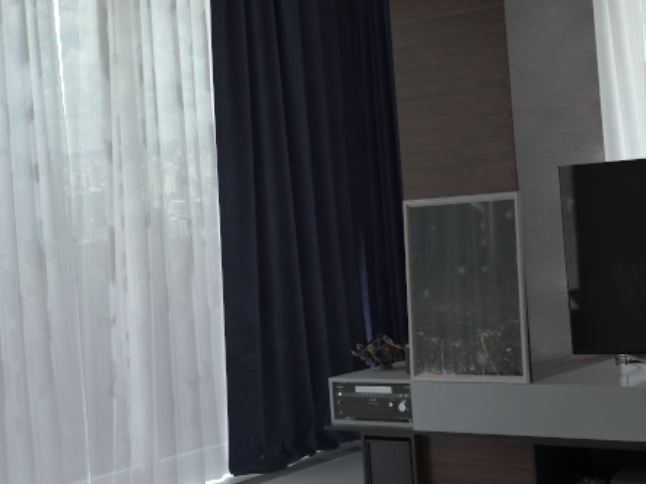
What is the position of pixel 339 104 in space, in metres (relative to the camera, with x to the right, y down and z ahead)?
(0.08, -0.73, 6.75)

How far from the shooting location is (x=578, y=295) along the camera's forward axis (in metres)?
4.82

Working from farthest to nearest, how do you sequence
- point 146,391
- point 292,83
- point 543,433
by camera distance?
point 292,83 > point 146,391 > point 543,433

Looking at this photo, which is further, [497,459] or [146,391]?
[146,391]

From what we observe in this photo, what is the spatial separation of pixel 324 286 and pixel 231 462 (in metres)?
1.10

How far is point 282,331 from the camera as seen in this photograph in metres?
6.33

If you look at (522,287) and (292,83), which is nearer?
(522,287)

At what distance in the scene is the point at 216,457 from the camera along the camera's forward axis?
5892 mm

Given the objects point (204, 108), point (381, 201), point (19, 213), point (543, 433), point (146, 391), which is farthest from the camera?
point (381, 201)

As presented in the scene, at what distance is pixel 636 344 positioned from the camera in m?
4.70

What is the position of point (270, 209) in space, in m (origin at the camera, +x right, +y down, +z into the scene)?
(-0.26, -0.16, 6.23)

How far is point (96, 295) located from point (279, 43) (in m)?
1.77

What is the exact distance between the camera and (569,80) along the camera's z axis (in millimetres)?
5184

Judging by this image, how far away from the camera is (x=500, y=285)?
4.82 metres

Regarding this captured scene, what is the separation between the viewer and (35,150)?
503cm

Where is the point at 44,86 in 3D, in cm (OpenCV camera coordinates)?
(-113, -63, 517)

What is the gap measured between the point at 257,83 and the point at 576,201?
198 centimetres

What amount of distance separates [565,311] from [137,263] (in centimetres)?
181

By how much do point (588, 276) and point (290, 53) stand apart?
225cm

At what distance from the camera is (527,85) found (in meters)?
4.88

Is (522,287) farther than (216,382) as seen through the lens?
No

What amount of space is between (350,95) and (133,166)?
5.63ft

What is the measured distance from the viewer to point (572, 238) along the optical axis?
4.83 m
